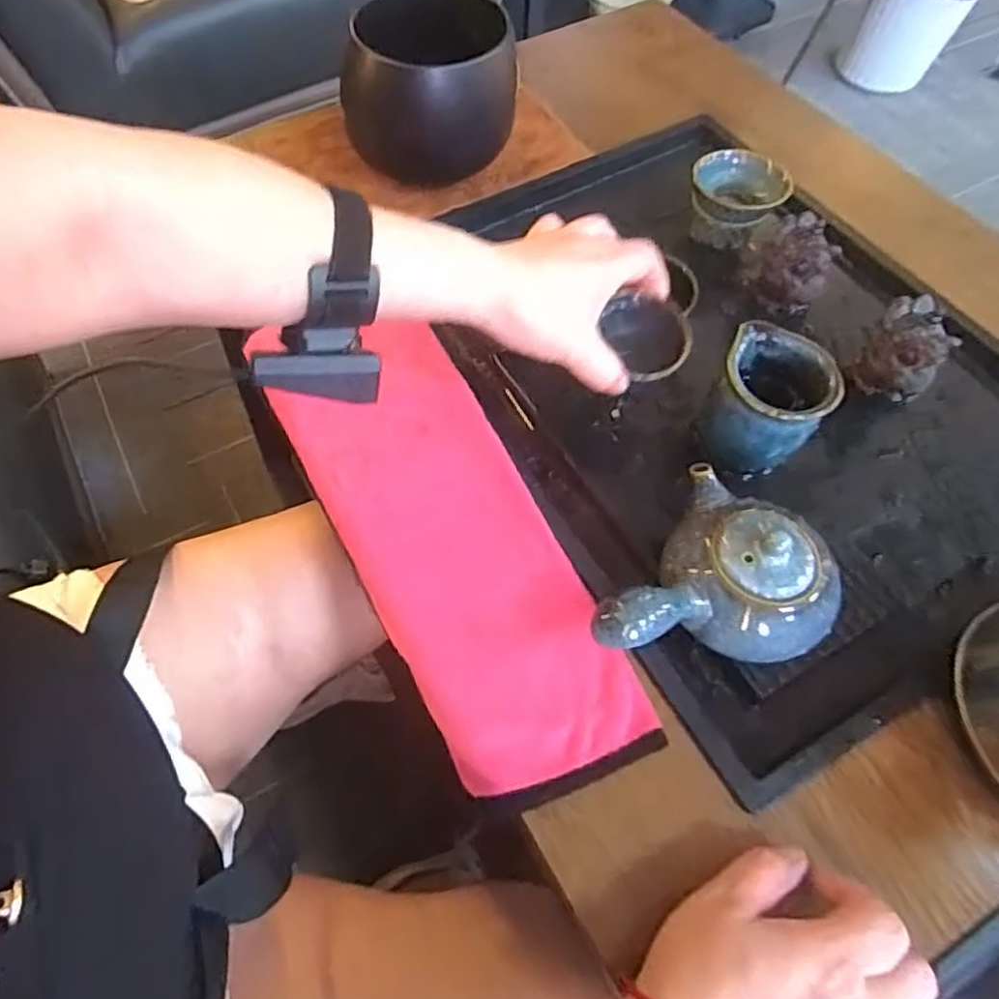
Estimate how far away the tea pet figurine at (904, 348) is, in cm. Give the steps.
Edges: (933, 297), (866, 394)
Real span ≈ 8.2 cm
Span in pixels = sqrt((933 - 866)^2 + (394 - 297)^2) = 118 px
Focal length ≈ 710 px
Depth = focal length * real span / span in pixels = 710 * 8.2 / 118 = 49.3 cm
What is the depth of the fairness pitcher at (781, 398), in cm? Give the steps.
Edges: (796, 333), (742, 475)
Real span ≈ 9.9 cm
Span in pixels = sqrt((796 - 742)^2 + (475 - 333)^2) = 152 px
Depth = focal length * real span / span in pixels = 710 * 9.9 / 152 = 46.2 cm
